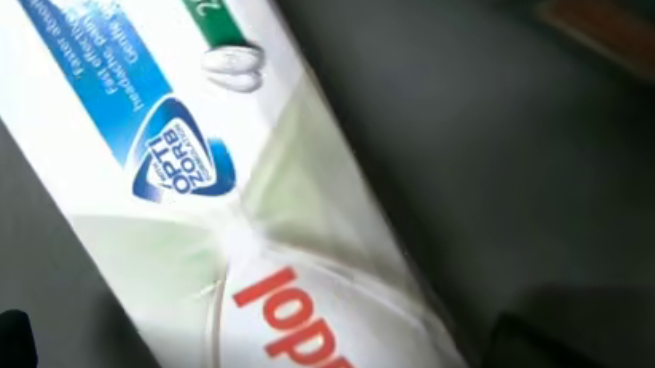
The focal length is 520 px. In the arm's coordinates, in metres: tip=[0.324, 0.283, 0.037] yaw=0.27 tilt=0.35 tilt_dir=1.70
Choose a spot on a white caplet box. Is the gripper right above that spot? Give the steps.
White caplet box: at (220, 176)
Where the gripper would land: (249, 343)
Error right in the image ≈ -0.005 m
Error up in the image ≈ 0.033 m
Image right, in the arm's axes = (cos(yaw), sin(yaw)) = (cos(0.27), sin(0.27)) = (0.964, 0.267)
Image up, in the arm's axes = (-sin(yaw), cos(yaw)) = (-0.267, 0.964)
Move = error right × image right + error up × image up = -0.005 × (0.964, 0.267) + 0.033 × (-0.267, 0.964) = (-0.014, 0.030) m
New position = tip + move = (0.324, 0.283) + (-0.014, 0.030) = (0.310, 0.313) m
Length of the move = √((-0.014)² + 0.030²) = 0.033 m
Lined up (within 0.02 m)? 0.033 ≥ 0.02, so no
